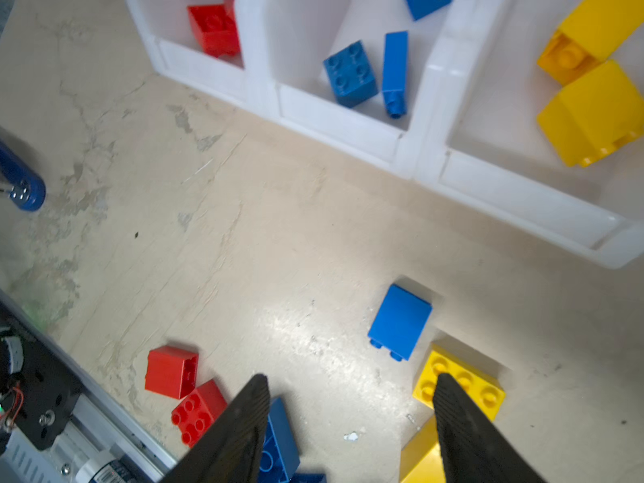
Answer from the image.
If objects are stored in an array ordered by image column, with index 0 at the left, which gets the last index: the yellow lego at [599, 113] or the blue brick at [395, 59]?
The yellow lego
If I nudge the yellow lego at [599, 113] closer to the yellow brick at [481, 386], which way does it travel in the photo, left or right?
Left
